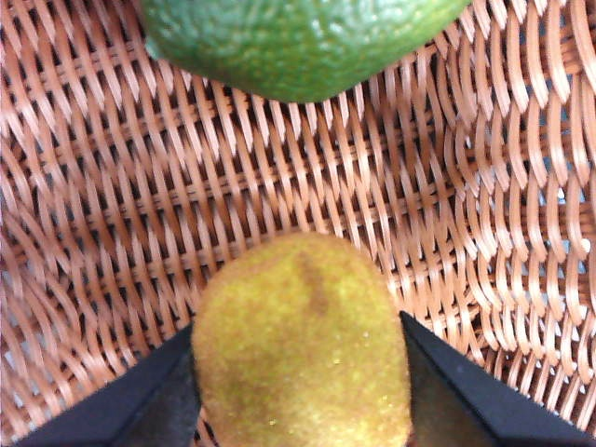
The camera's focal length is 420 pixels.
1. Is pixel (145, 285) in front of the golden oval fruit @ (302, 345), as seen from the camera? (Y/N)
N
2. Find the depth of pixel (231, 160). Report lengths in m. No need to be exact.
Roughly 0.13 m from the viewpoint.
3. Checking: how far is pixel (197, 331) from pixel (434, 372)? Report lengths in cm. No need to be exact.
Approximately 5 cm.
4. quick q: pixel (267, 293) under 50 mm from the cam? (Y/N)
N
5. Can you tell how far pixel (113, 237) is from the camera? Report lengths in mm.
Maybe 137 mm.
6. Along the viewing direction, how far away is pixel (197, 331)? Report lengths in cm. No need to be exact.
Looks like 10 cm.
